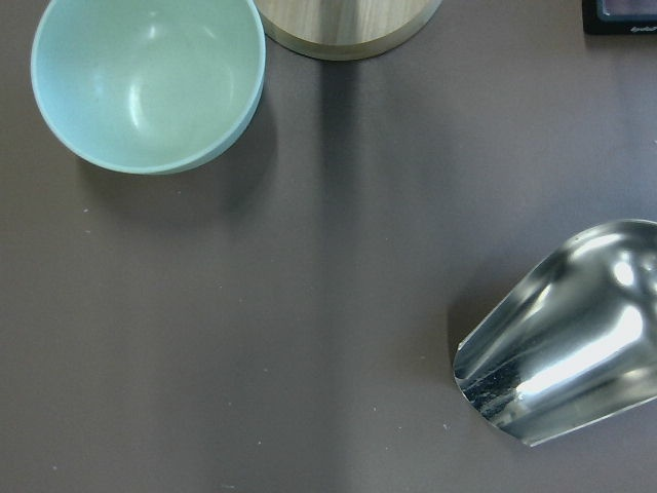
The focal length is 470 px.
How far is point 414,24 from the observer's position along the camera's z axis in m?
0.310

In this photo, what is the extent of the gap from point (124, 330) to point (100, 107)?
0.468 feet

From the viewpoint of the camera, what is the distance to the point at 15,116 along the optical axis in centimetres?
32.8

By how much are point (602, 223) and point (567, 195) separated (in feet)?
0.091

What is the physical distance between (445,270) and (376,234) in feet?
0.162

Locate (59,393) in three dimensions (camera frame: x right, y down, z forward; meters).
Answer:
(-0.176, 0.097, 0.307)

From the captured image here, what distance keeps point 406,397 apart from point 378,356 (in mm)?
30

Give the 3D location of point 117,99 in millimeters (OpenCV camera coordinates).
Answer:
(-137, -94, 306)

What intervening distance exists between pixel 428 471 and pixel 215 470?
133 millimetres

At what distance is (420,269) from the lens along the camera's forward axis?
0.996ft

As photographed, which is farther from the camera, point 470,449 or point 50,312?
point 50,312

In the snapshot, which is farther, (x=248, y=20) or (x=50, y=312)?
(x=50, y=312)

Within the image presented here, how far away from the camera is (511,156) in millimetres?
307

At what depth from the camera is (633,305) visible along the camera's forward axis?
0.268 m

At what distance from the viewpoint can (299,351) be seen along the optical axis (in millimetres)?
303

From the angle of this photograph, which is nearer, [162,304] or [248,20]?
[248,20]

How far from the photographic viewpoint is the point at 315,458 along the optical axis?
0.296 meters

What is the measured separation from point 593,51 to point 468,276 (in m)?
0.171

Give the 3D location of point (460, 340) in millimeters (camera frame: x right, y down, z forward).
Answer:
(82, 60, 298)

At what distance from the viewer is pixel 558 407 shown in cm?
27.6

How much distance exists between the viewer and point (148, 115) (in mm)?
312
